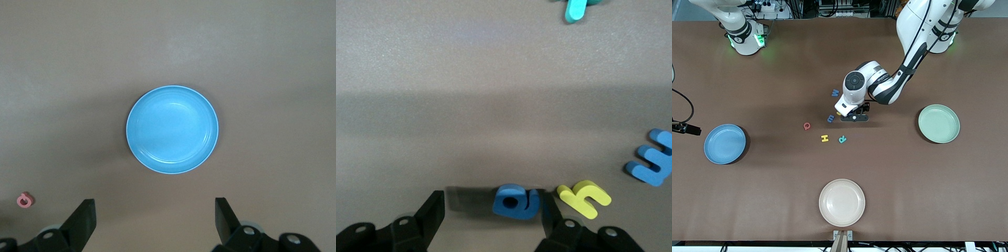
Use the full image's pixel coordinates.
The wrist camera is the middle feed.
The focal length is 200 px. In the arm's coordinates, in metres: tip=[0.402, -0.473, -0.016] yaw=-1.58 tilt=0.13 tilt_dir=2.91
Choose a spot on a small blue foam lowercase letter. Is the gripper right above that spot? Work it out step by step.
Small blue foam lowercase letter: pixel (515, 200)
Where the gripper would land: (492, 205)
Gap right in the picture ≈ 0.019 m
Gap up in the picture ≈ 0.011 m
Picture right, in the arm's axes = (cos(yaw), sin(yaw)) = (cos(-1.58), sin(-1.58)) = (-0.009, -1.000)
Picture up, in the arm's axes = (-sin(yaw), cos(yaw)) = (1.000, -0.009)
Move = gap right * picture right + gap up * picture up = 0.019 * (-0.009, -1.000) + 0.011 * (1.000, -0.009) = (0.011, -0.019) m
Goal = tip + move = (0.402, -0.473) + (0.011, -0.019) = (0.413, -0.492) m
Distance to move = sqrt(0.011^2 + (-0.019)^2) = 0.022 m
Lined up (within 0.02 m)? 0.022 >= 0.02, so no
